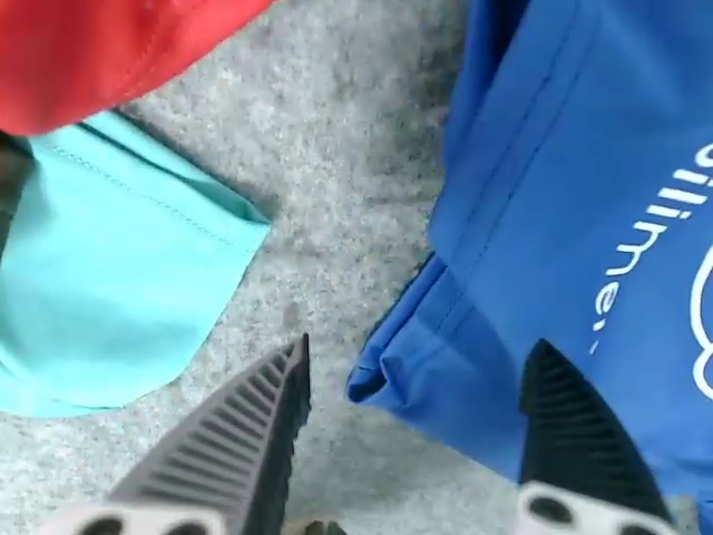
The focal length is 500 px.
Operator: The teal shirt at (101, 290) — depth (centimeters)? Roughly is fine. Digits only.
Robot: 17
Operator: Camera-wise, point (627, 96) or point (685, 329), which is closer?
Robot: point (627, 96)
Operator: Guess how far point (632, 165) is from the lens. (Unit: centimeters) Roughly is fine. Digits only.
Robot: 15
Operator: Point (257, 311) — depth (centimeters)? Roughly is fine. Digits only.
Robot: 18
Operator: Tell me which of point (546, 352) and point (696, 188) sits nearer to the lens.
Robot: point (546, 352)
